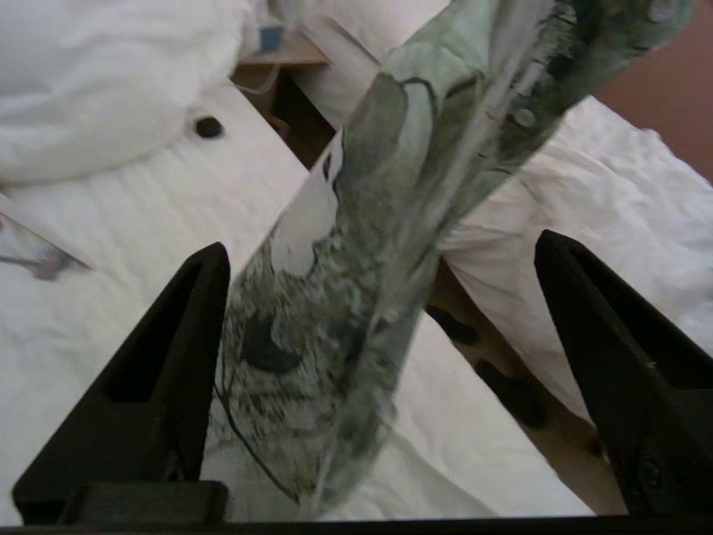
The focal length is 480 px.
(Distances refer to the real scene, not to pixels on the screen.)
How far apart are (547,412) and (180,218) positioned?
1275 millimetres

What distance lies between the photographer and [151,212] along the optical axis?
2.819 ft

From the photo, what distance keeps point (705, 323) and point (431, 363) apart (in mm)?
760

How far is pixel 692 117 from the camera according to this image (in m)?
2.376

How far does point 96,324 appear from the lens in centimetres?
68.2

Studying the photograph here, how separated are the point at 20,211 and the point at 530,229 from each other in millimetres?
1060

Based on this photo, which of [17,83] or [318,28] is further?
[318,28]

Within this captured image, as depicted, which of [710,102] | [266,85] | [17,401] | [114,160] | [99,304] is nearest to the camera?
[17,401]

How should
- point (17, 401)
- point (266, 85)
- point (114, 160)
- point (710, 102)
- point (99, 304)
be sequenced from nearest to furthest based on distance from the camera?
1. point (17, 401)
2. point (99, 304)
3. point (114, 160)
4. point (266, 85)
5. point (710, 102)

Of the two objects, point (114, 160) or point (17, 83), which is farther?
point (114, 160)

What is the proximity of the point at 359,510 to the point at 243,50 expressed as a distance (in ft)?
3.677

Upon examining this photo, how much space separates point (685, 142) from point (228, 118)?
2360 mm

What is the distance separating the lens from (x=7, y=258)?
2.333 feet

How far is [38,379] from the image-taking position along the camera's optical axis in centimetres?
60.7

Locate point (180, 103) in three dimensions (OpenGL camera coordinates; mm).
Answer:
(-348, 321, -933)

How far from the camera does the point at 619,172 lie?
1320 millimetres

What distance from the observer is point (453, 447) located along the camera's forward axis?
2.339 ft

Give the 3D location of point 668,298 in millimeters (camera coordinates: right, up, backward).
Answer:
(713, -71, -1116)

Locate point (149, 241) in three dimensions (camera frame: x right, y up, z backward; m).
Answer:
(-0.357, 0.045, -0.813)

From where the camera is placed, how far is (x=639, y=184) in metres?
1.309

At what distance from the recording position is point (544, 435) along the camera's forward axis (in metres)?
1.497

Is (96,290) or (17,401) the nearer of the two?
(17,401)

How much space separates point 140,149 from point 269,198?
265 millimetres
